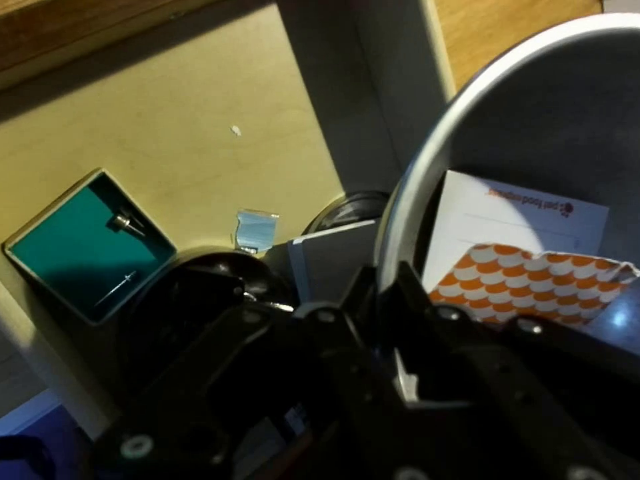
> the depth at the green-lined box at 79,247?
It's about 29.1 centimeters away.
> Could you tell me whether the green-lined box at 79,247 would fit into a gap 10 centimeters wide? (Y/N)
Y
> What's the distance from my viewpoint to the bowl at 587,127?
Around 18.7 centimeters.
